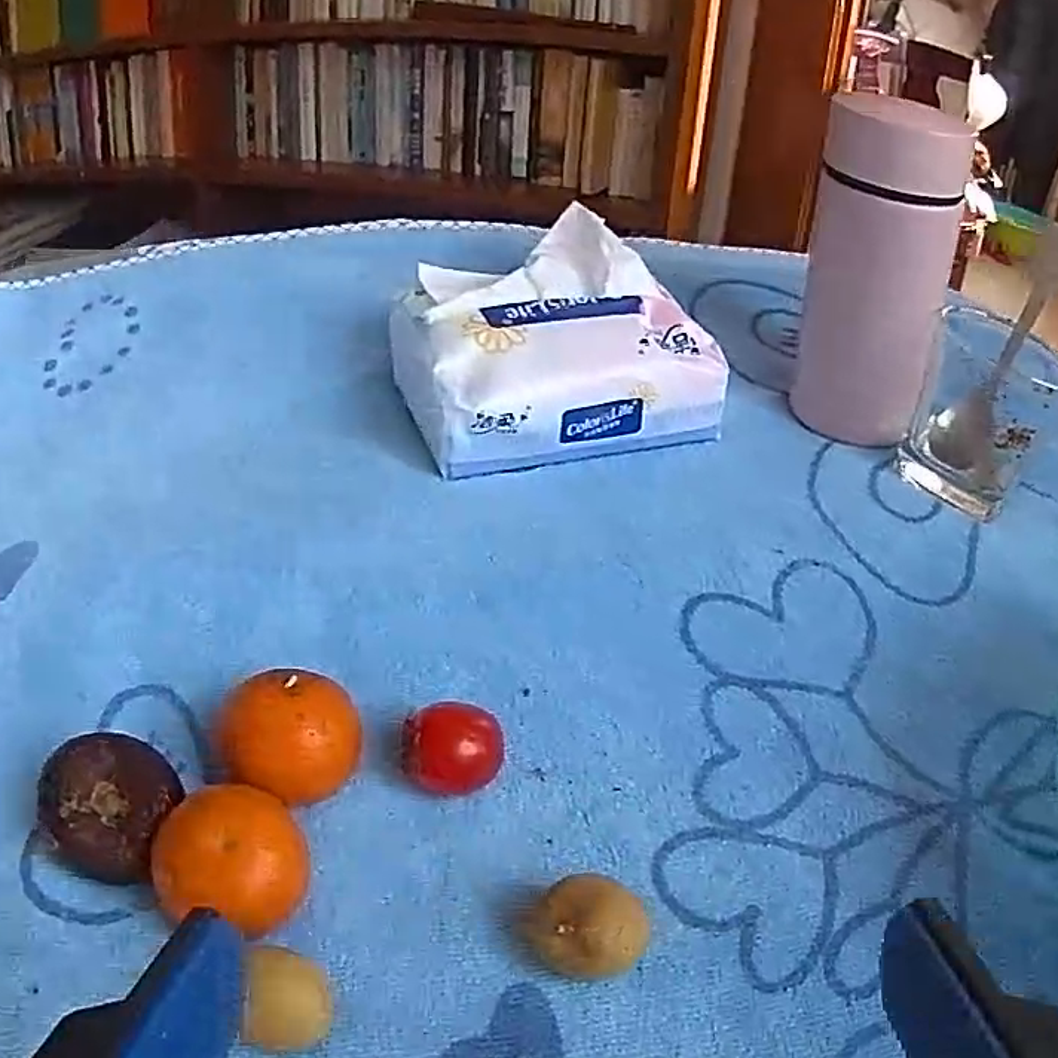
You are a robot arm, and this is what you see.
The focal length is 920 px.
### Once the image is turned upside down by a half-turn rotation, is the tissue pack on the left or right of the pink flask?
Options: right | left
right

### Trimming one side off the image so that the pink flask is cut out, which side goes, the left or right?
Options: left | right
right

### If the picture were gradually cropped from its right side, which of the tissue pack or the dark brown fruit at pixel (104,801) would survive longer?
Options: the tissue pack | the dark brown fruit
the dark brown fruit

